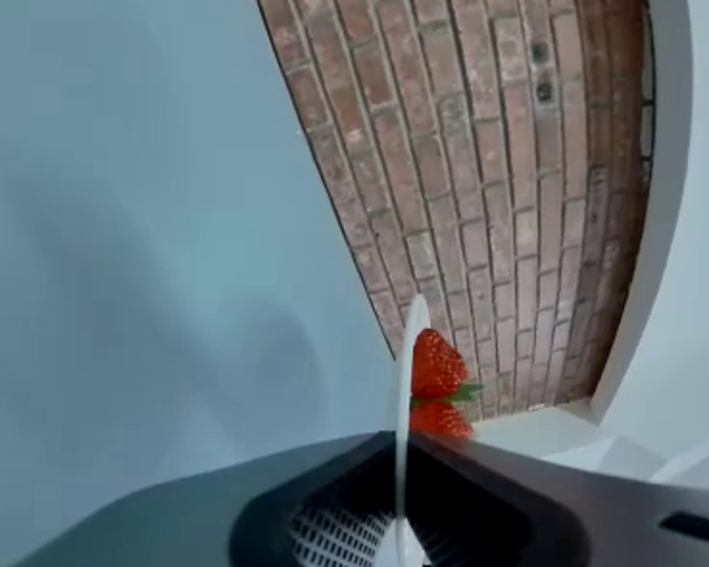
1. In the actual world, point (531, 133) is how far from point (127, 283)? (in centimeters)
59
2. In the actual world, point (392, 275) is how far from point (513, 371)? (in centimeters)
52
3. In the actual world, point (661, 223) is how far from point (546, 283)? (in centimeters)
29
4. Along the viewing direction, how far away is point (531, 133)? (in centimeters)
43
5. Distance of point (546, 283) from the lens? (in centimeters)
60
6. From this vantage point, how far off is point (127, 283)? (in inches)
6
